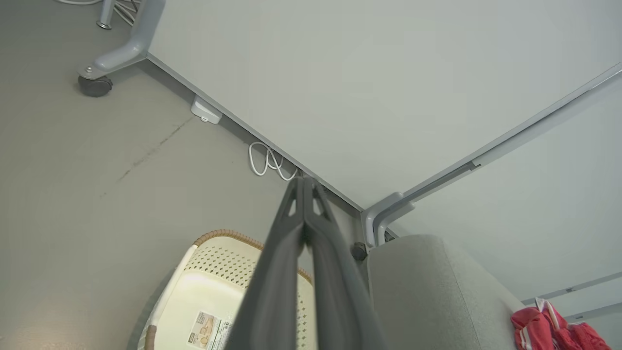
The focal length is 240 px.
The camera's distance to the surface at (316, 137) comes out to 78.2 cm.
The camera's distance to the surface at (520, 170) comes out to 78.6 cm.
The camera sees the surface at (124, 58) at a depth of 59.0 cm.
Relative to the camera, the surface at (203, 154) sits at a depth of 68.4 cm.
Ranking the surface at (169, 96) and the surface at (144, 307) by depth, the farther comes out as the surface at (169, 96).
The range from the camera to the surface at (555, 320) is 47.0 cm.
